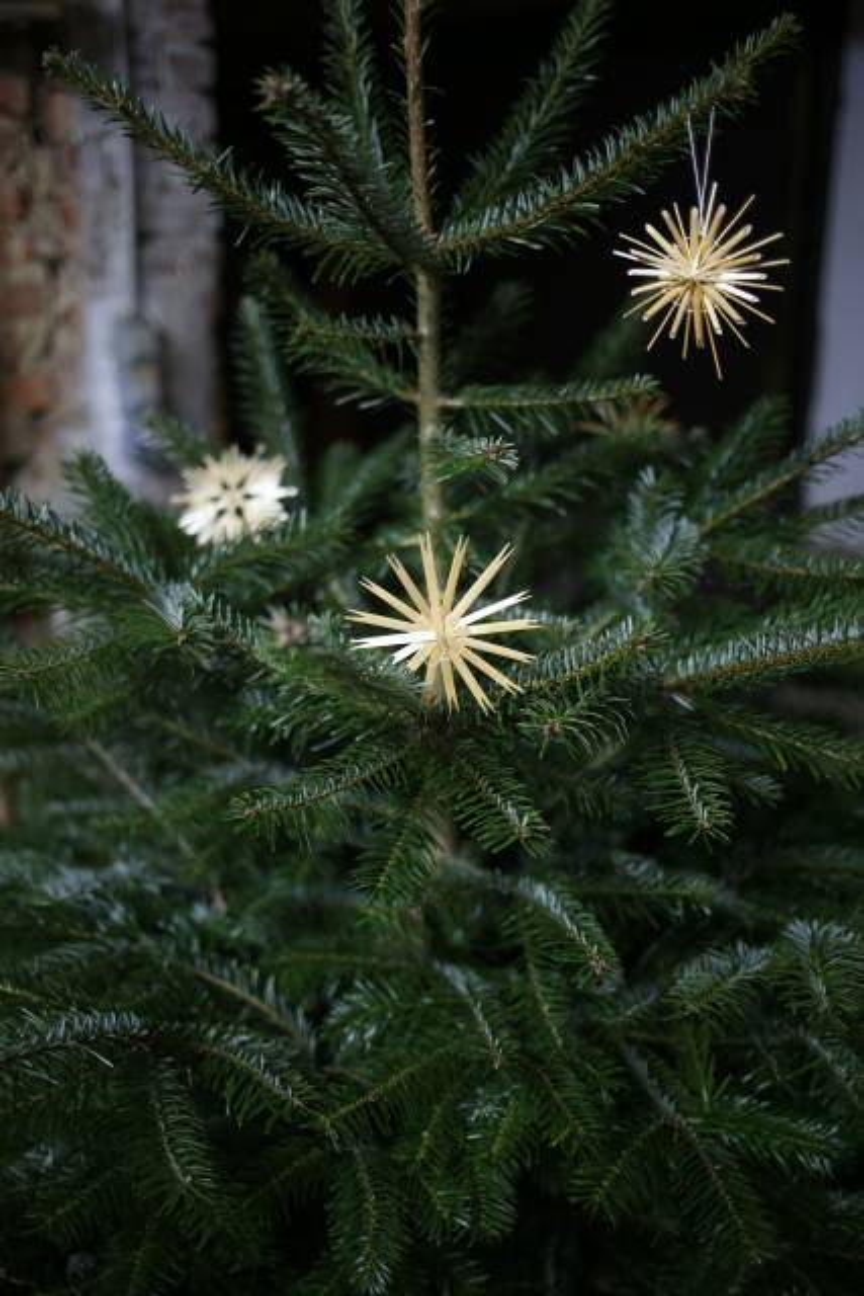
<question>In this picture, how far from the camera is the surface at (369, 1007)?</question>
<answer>73.9 cm.</answer>
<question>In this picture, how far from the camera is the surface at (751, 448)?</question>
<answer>82.5 cm.</answer>
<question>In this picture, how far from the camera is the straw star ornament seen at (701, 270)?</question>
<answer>69.7 cm.</answer>
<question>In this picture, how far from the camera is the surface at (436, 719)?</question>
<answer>69.6 cm.</answer>
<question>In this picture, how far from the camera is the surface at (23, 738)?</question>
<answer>86.1 cm.</answer>
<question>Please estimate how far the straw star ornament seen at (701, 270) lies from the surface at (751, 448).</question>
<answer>They're about 14.6 cm apart.</answer>
